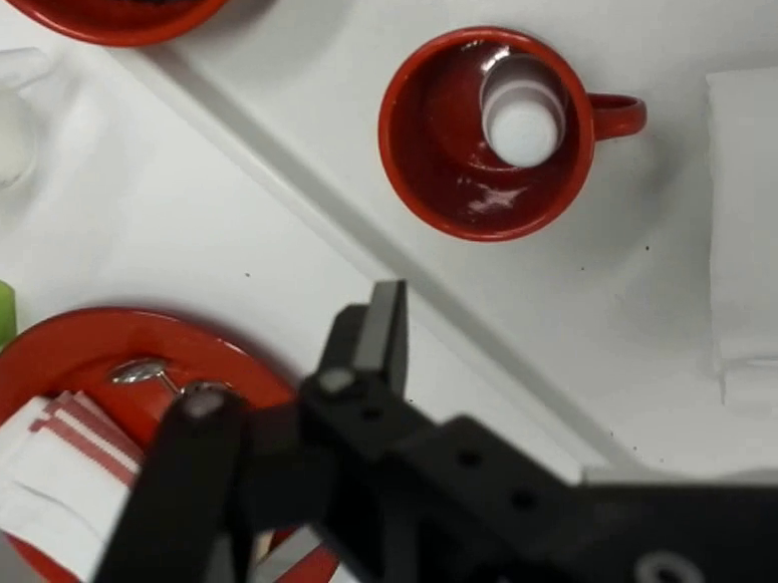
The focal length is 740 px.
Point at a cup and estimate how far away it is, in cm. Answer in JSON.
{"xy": [489, 200], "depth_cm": 36.2}
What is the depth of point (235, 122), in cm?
39.2
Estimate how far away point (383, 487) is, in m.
0.10
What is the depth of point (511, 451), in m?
0.09
